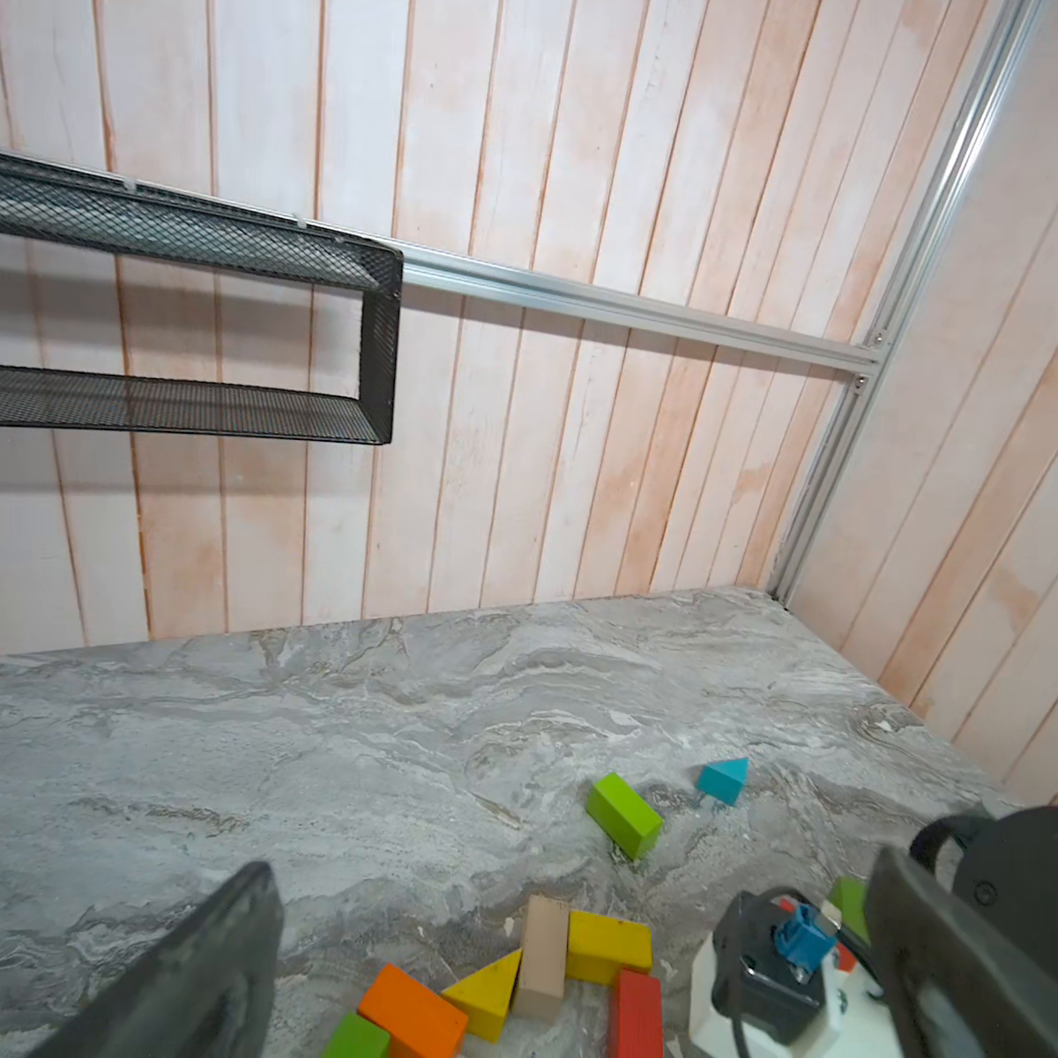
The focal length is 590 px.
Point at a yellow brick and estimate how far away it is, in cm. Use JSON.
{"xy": [608, 942], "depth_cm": 39.6}
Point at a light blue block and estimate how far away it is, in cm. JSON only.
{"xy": [720, 777], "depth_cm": 55.4}
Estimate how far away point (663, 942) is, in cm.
43.2
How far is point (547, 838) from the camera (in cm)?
48.3
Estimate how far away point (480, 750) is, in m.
0.545
